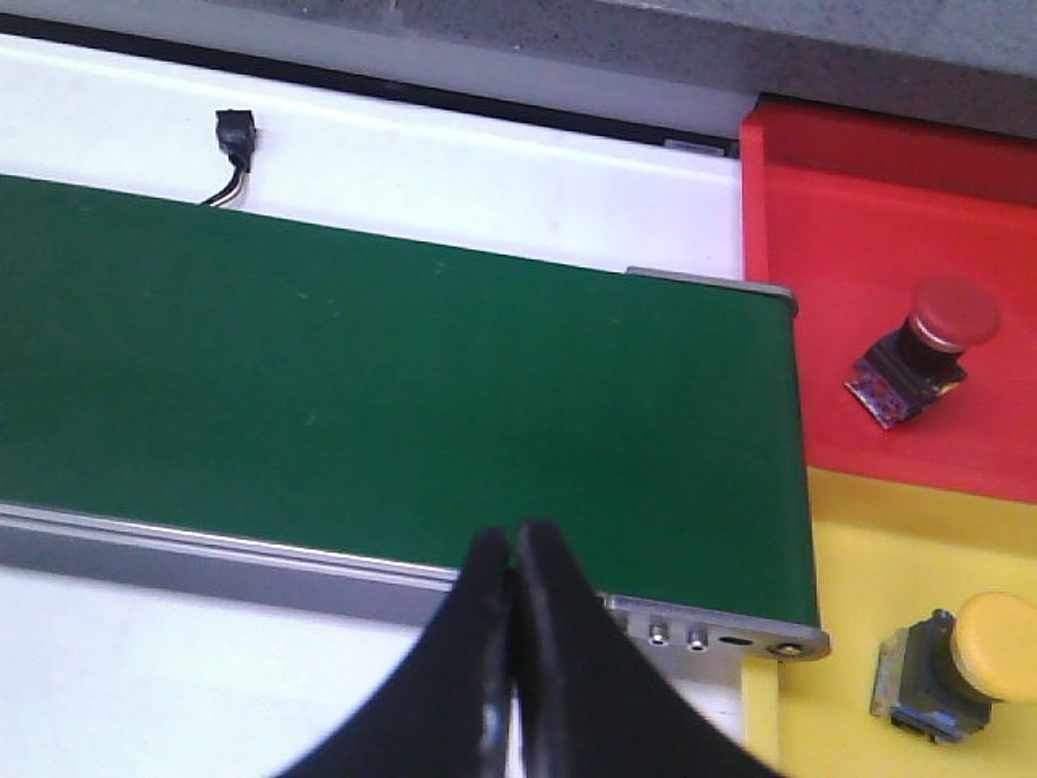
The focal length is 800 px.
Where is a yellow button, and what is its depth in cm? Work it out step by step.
Position in the image: (995, 631)
Edge pixels: (994, 592), (994, 697)
Size in the image = 697 - 592 = 105 px
Physical size ≈ 3.5 cm
Distance = focal length * physical size / size in the image = 800 * 3.5 / 105 = 26.7 cm
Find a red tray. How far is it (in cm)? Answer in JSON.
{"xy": [866, 203], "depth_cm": 50.1}
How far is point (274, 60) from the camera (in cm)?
52.0
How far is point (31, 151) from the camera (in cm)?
46.2
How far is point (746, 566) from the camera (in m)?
0.288
